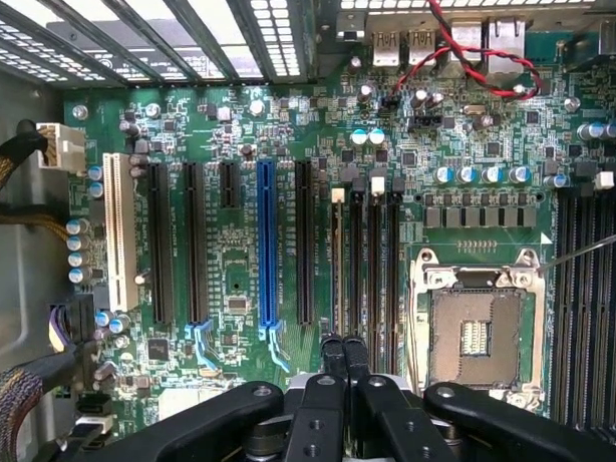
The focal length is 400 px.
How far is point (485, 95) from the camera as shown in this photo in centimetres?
21.4

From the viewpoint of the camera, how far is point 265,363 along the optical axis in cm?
22.8

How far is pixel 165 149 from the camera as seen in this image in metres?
0.223

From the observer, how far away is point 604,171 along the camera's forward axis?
0.196 metres

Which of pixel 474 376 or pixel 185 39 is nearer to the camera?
pixel 185 39

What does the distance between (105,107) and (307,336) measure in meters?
0.173

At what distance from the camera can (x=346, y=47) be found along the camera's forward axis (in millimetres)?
208

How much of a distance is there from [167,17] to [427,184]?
0.488ft

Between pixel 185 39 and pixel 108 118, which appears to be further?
pixel 108 118

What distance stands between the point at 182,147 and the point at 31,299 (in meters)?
0.113

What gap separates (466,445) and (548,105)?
0.193 meters

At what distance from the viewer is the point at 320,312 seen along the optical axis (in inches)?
8.84

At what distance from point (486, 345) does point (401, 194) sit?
98 millimetres

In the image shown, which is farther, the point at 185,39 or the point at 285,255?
the point at 285,255

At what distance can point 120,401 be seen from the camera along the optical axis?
233 millimetres

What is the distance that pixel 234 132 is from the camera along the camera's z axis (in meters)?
0.221

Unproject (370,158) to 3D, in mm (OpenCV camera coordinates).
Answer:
(34, -40, 217)

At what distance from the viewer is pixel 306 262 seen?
21.7cm

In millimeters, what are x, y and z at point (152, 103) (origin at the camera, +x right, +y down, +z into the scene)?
(-86, -71, 220)

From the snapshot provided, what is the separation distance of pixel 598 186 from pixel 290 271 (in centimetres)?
16.6

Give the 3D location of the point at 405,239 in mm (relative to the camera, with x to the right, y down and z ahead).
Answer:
(55, 5, 220)
